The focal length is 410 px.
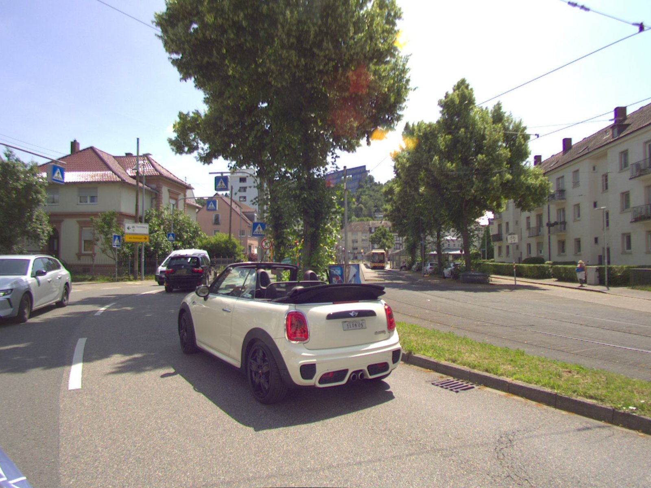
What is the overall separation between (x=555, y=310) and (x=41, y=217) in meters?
30.1

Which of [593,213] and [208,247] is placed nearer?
[593,213]

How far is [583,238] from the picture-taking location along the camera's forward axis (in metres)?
35.4

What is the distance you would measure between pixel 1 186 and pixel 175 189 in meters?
14.9

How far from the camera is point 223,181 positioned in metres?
23.0

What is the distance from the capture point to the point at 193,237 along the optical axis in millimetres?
34483

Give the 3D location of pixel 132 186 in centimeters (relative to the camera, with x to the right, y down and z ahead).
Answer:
(-1583, -456, 3249)

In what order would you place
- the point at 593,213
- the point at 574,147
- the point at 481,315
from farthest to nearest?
the point at 574,147
the point at 593,213
the point at 481,315

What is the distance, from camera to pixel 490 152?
26238mm

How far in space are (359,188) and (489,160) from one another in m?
19.4

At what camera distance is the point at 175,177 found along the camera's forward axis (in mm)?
39978

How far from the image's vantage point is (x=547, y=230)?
42.0m

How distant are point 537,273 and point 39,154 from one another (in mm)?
35687

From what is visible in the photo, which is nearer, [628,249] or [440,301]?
[440,301]

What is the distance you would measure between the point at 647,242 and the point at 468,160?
12649 mm

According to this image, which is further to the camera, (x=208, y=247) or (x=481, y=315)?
(x=208, y=247)

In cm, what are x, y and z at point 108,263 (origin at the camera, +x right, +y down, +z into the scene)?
(-1687, 146, 3068)

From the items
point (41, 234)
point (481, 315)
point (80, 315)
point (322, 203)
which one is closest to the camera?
point (80, 315)

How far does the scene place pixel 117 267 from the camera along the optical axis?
2788 centimetres

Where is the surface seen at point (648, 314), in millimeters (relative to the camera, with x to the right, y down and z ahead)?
(9164, 1939, 11991)

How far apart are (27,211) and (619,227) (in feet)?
136

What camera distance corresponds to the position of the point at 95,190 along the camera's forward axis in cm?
3105

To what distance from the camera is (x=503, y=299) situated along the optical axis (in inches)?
645
